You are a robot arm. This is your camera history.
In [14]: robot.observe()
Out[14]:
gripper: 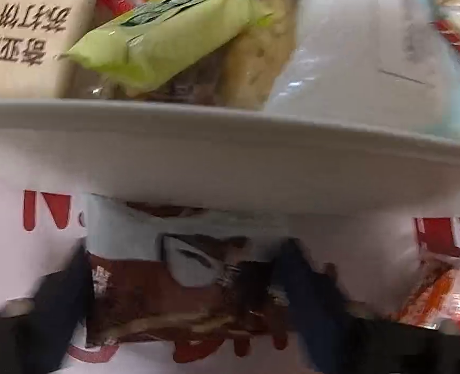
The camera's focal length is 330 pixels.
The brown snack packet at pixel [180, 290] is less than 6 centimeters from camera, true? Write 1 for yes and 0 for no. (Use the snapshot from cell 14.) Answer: 0
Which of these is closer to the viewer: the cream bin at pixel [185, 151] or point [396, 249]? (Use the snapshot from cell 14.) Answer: the cream bin at pixel [185, 151]
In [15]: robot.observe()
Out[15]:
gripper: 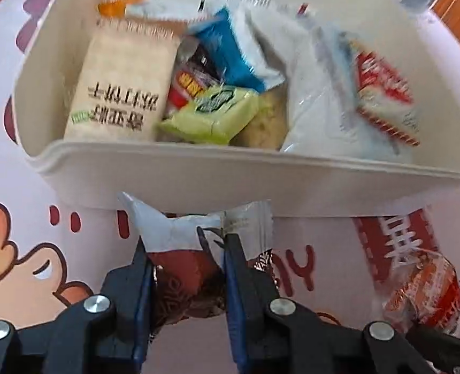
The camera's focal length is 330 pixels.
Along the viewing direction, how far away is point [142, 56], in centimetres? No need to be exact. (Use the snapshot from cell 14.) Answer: 8 centimeters
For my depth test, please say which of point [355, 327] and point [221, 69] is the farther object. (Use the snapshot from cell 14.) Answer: point [221, 69]
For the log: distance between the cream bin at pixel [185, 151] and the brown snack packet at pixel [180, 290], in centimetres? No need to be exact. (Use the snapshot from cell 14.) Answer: 7 centimeters
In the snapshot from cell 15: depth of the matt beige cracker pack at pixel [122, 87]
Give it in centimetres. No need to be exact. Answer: 19 centimeters
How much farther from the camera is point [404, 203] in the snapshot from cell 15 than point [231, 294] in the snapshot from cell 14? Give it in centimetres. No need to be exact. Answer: 11 centimeters
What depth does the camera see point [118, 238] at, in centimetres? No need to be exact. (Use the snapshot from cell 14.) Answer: 12 centimeters
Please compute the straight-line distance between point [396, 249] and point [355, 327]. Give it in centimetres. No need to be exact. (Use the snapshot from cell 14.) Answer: 7 centimeters
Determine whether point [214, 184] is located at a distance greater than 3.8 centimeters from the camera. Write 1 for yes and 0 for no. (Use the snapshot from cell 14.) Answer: 1
